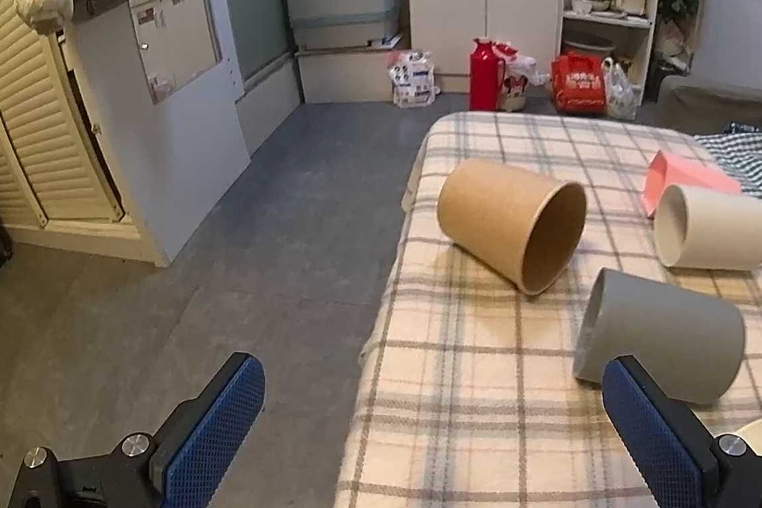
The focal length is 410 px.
[request] Could you tell me the width of the brown paper cup at (519, 221)? Give it in mm.
[reply] 72
[request] Could you estimate how far the brown paper cup at (519, 221) is from the camera? Give it in mm.
[reply] 259
[request] farther from camera: the grey cylinder at (687, 336) or the cream cylinder at (706, 227)?
[reply] cream cylinder
